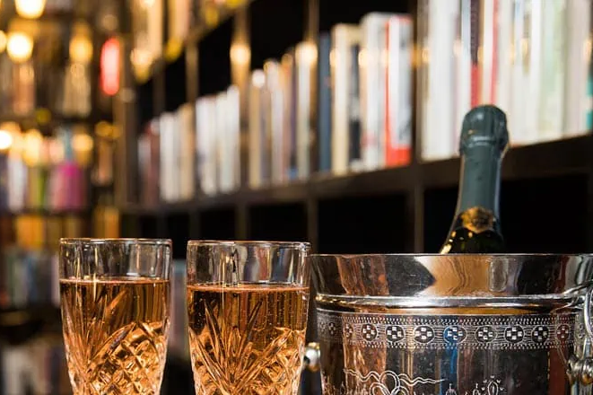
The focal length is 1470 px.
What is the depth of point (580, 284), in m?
0.811
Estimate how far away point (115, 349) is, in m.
0.848
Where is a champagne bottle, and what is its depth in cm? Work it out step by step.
Position in the image: (479, 182)
Opposite edges: (472, 250), (486, 105)
Span in the image = √((486 − 472)² + (250 − 105)²) = 146 px
True span ≈ 9.0 cm
Distance from the camera = focal length × true span / span in the image = 1470 × 9.0 / 146 = 90.6 cm
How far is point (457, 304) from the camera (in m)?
0.786
